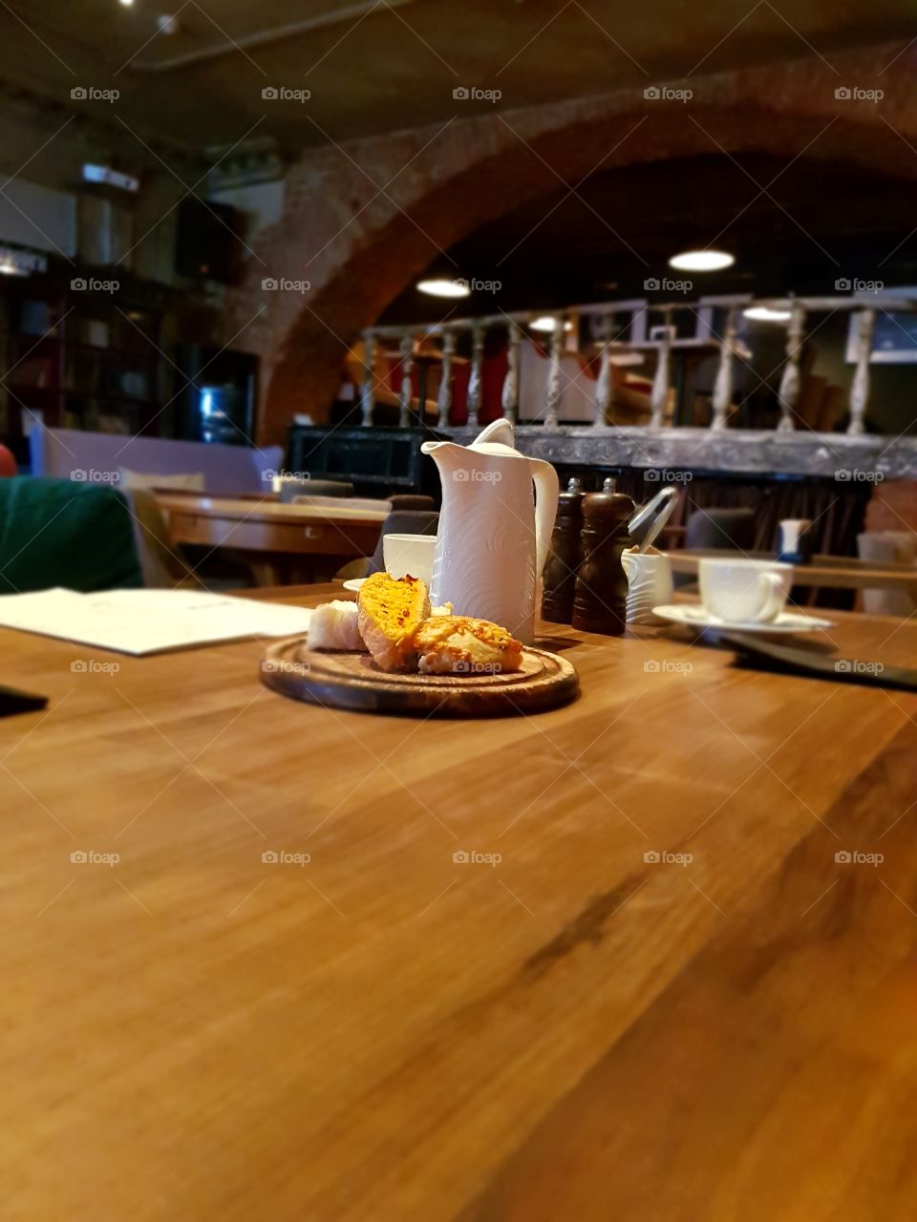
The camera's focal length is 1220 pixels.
the toasted bread slice seen at (466, 646) or the dark wooden pepper grinder seen at (563, 557) farther away:
The dark wooden pepper grinder.
est. length of the round wooden board:
8.7 inches.
the dark wooden pepper grinder seen at (563, 557) long side:
5.3 inches.
est. length of the white ceramic pitcher:
6.4 inches.
the white teacup seen at (745, 589) observed depth:
49.1 inches.
